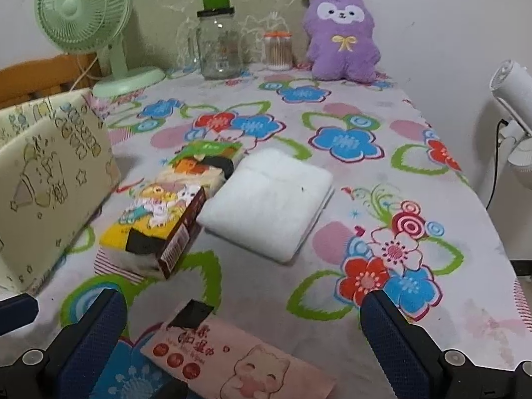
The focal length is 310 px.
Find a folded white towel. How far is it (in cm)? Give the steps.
Position in the image: (270, 206)
Endpoints: (228, 179), (313, 225)
Size in pixels = sqrt((313 - 228)^2 + (225 - 179)^2) = 97 px
Real size ≈ 6.9 cm
Depth = focal length * real size / size in pixels = 310 * 6.9 / 97 = 22.1 cm
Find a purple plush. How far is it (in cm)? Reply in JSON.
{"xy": [342, 35], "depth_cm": 46.4}
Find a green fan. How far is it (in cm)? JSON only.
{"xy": [85, 11], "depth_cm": 41.8}
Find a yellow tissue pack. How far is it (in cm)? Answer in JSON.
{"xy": [165, 215], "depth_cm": 20.4}
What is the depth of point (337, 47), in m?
0.469
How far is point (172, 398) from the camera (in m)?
0.098
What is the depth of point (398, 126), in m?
0.338
